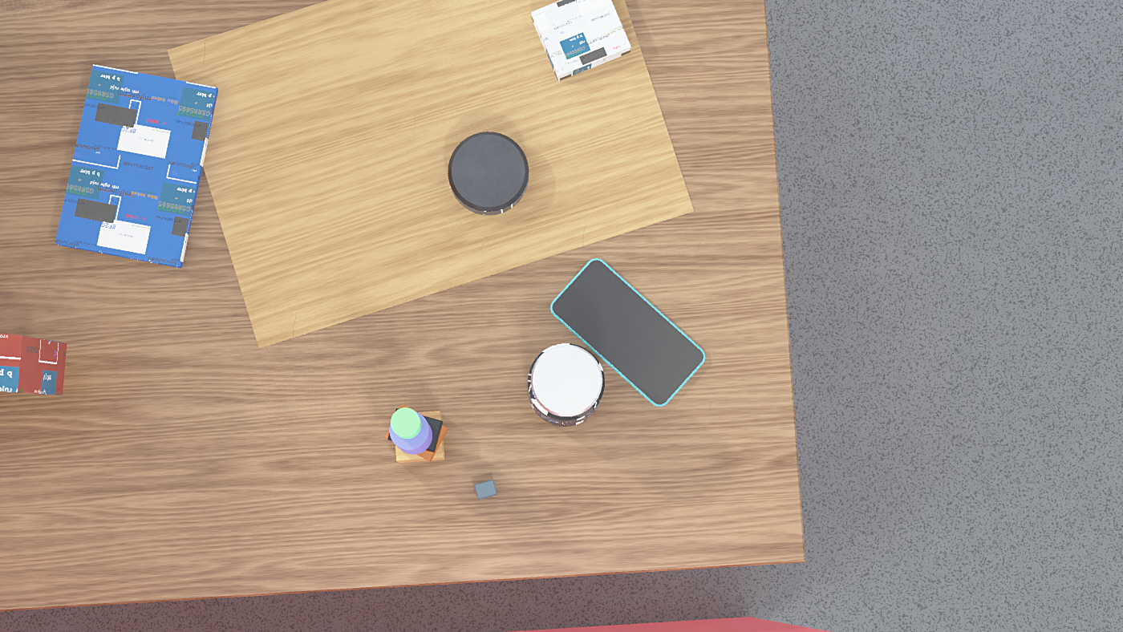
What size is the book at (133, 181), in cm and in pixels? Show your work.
Real size: about 19.5 cm
Endpoints: (118, 255), (155, 76)
Size in pixels = sqrt((155 - 118)^2 + (255 - 76)^2) = 183 px
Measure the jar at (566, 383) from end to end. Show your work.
Real size: about 8.4 cm
Endpoints: (566, 343), (566, 426)
Size in pixels = 426 - 343 = 83 px
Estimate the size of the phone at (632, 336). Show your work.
Real size: about 16.0 cm
Endpoints: (571, 281), (684, 383)
Size in pixels = sqrt((684 - 571)^2 + (383 - 281)^2) = 152 px
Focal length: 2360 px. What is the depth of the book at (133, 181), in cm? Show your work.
Depth = focal length * real size / size in pixels = 2360 * 19.5 / 183 = 251.5 cm
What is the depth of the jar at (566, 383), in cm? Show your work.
Depth = focal length * real size / size in pixels = 2360 * 8.4 / 83 = 238.8 cm
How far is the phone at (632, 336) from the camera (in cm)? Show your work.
Depth = focal length * real size / size in pixels = 2360 * 16.0 / 152 = 248.4 cm
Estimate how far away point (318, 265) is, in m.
2.495
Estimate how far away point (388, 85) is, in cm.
251.7
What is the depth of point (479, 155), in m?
2.474
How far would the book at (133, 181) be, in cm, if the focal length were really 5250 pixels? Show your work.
Depth = focal length * real size / size in pixels = 5250 * 19.5 / 183 = 559.4 cm
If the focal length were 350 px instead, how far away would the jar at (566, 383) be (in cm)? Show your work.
Depth = focal length * real size / size in pixels = 350 * 8.4 / 83 = 35.4 cm
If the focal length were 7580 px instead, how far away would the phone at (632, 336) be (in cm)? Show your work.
Depth = focal length * real size / size in pixels = 7580 * 16.0 / 152 = 797.9 cm
